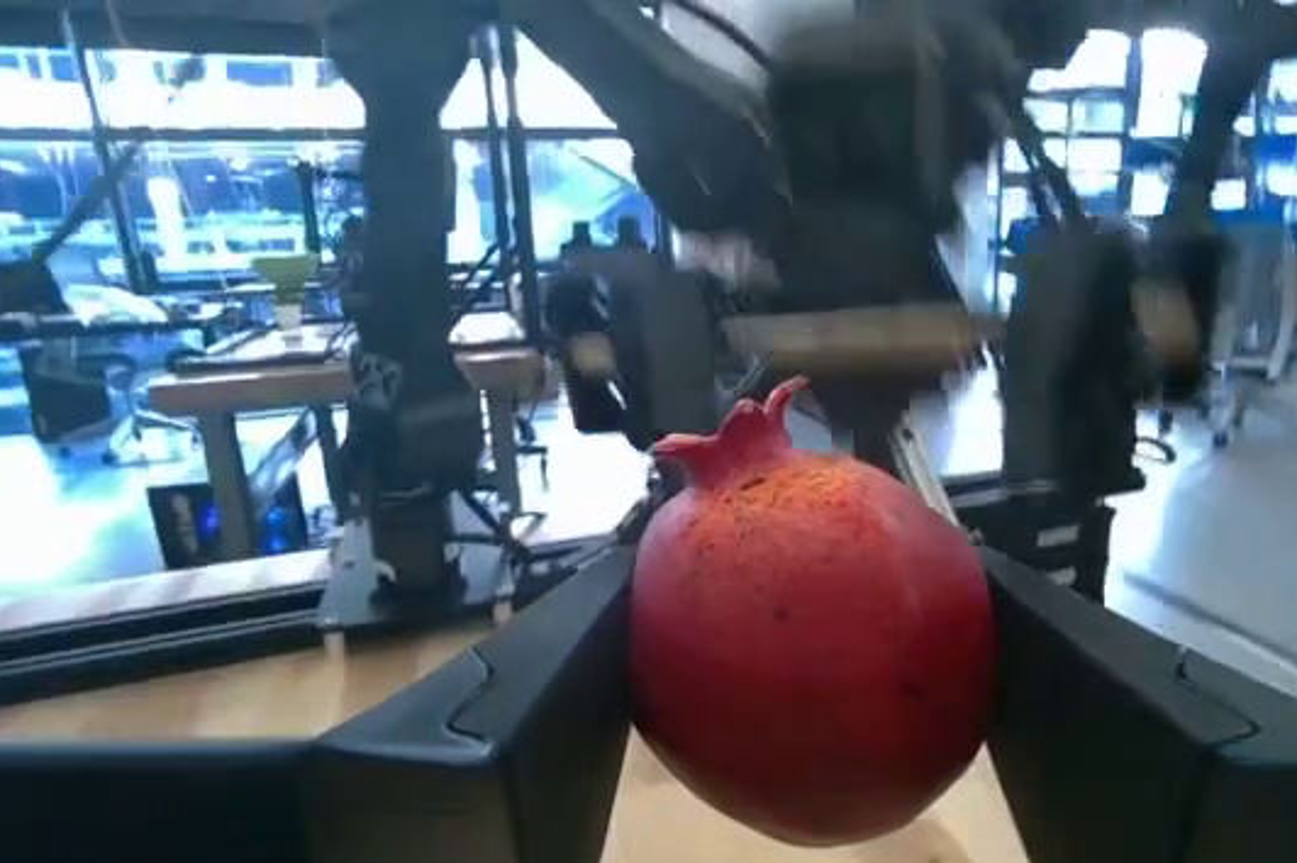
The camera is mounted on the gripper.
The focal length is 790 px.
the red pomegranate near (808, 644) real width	45 mm
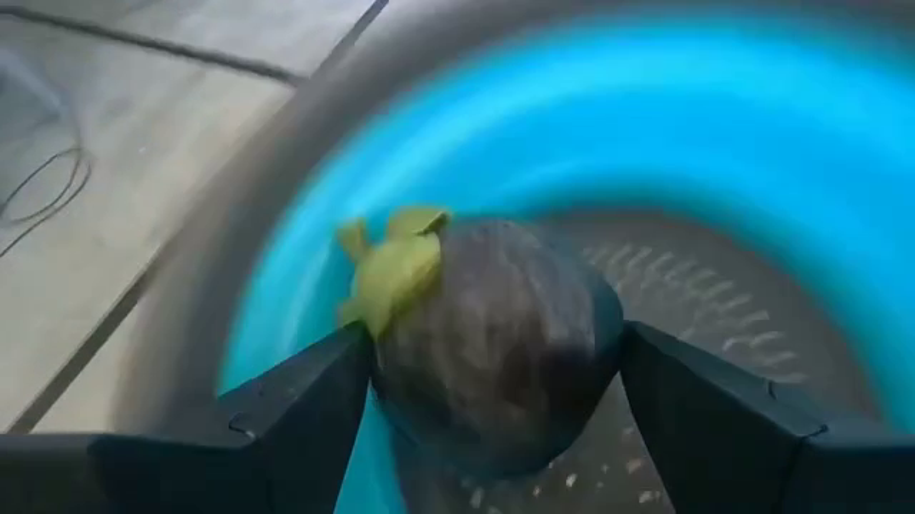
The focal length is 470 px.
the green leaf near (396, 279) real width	23 mm
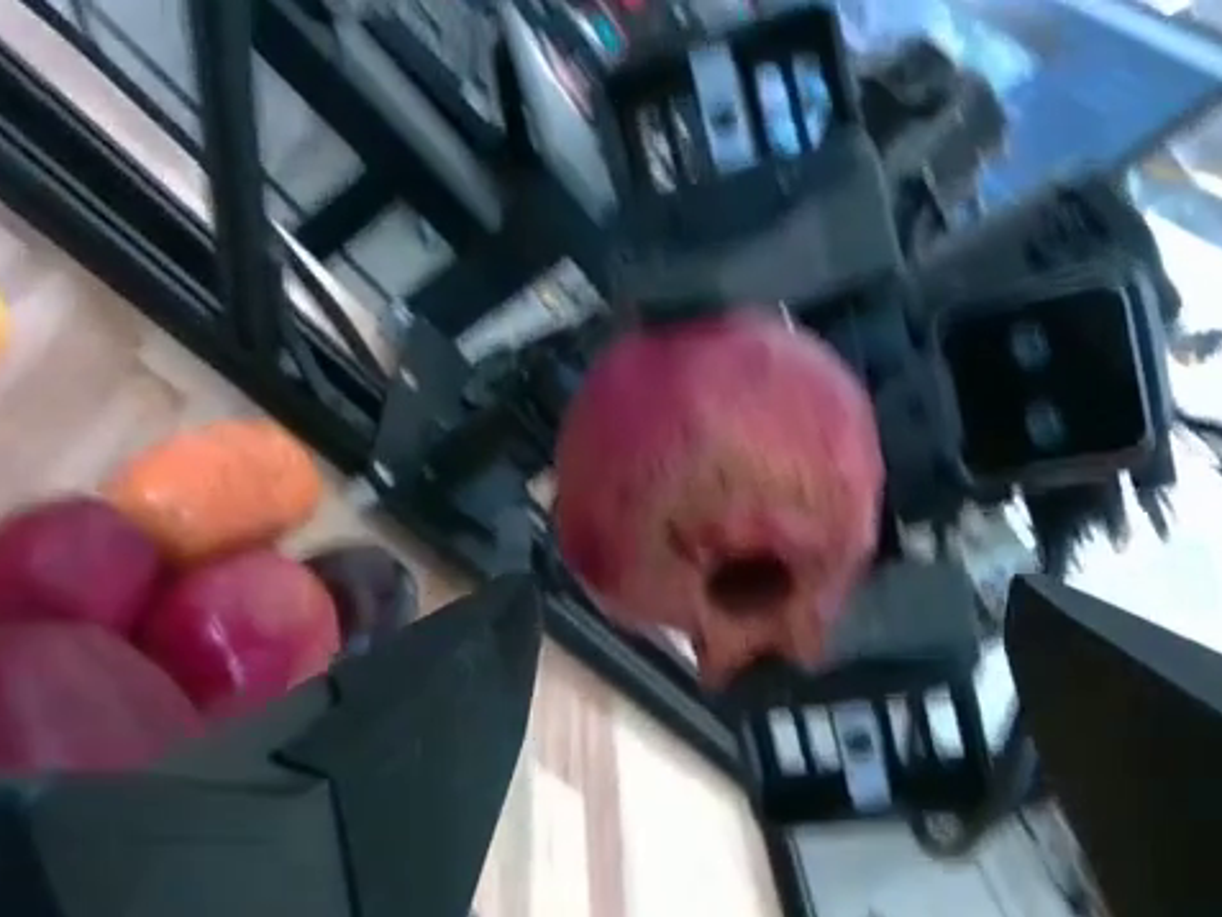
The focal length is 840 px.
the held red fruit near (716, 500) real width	42 mm
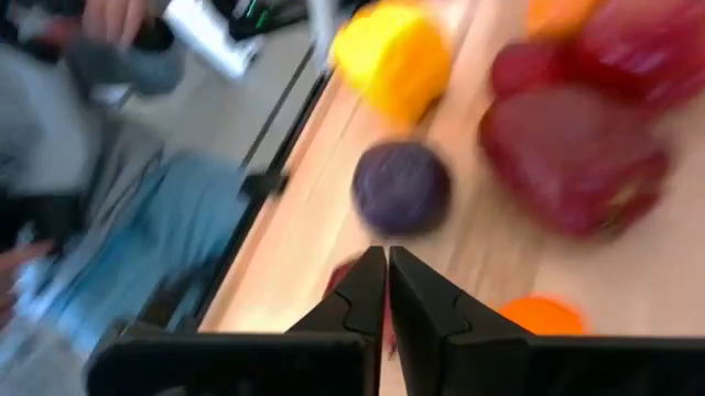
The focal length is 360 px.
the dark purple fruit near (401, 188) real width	56 mm
